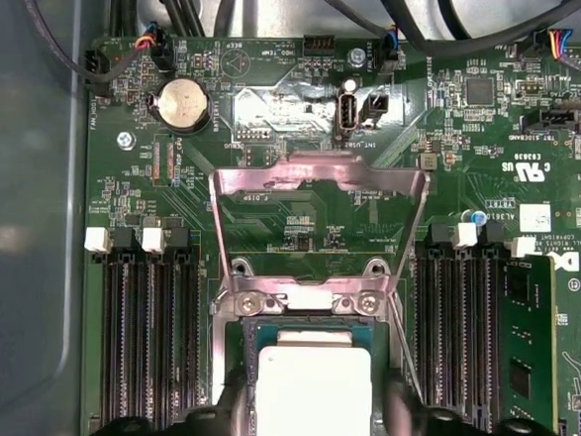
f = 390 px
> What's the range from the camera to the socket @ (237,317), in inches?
6.2in.
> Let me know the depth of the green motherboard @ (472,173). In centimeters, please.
16.2cm.
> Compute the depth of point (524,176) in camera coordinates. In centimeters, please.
16.2cm.
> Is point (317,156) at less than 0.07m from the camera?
No.
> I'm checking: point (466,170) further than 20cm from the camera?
No.
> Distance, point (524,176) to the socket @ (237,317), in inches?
5.2in.
